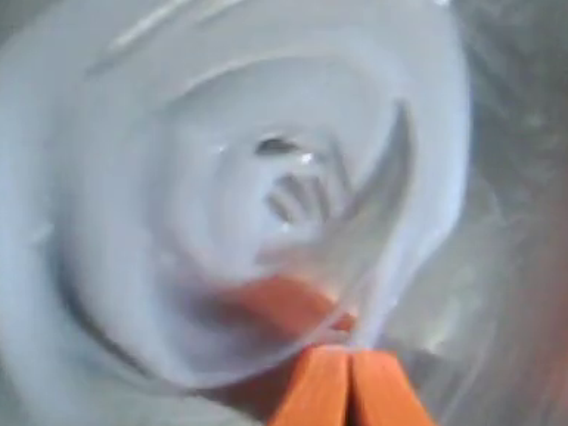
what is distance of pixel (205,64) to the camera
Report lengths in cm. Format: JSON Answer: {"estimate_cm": 8.5}
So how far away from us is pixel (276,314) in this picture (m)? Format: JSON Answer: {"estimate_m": 0.104}
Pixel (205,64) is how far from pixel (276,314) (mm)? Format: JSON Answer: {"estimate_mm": 38}
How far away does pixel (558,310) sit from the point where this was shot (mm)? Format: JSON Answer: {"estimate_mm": 119}
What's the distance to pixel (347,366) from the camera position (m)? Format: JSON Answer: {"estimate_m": 0.108}
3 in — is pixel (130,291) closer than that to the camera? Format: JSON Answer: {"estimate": false}
